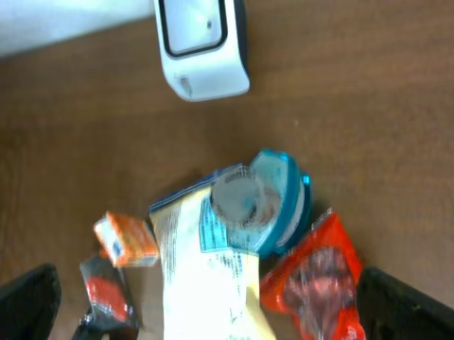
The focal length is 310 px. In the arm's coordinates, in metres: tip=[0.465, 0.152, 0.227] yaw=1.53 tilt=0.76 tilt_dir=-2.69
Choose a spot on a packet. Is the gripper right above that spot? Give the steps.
Packet: at (121, 230)
Spot straight below the gripper: (299, 254)
Gap right in the image ≈ -0.170 m
Gap up in the image ≈ 0.020 m
Image right, in the arm's axes = (cos(yaw), sin(yaw)) = (cos(1.53), sin(1.53)) = (0.041, 0.999)
Image up, in the arm's axes = (-sin(yaw), cos(yaw)) = (-0.999, 0.041)
Move = gap right * image right + gap up * image up = -0.170 * (0.041, 0.999) + 0.020 * (-0.999, 0.041) = (-0.027, -0.169) m
New position = tip + move = (0.465, 0.152) + (-0.027, -0.169) = (0.438, -0.017) m
Length of the move = sqrt((-0.027)^2 + (-0.169)^2) = 0.171 m
Lined up (within 0.02 m)? 0.171 >= 0.02, so no
